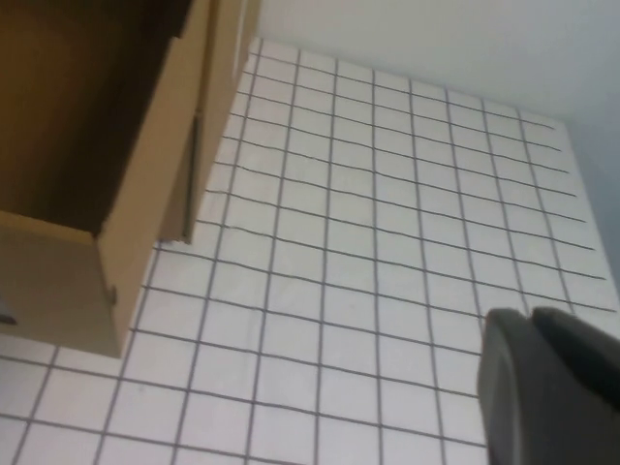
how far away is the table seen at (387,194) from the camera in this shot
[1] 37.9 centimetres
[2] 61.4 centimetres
[2] 61.4 centimetres

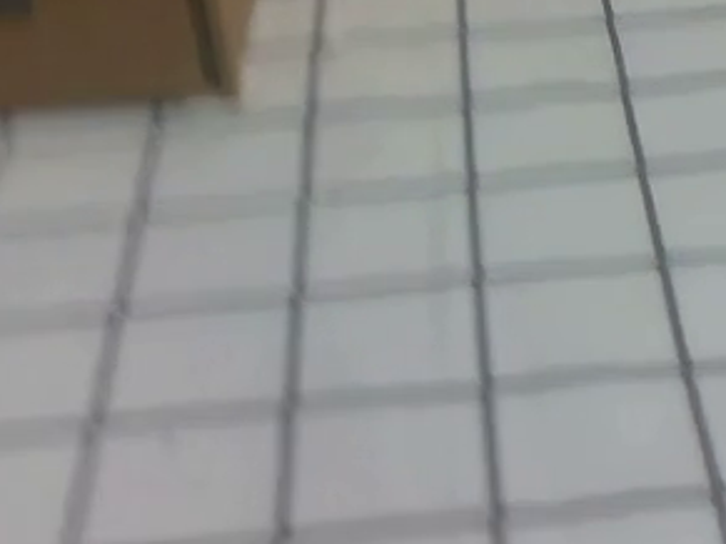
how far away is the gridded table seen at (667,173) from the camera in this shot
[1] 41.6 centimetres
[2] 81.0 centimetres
[1] 41.6 centimetres

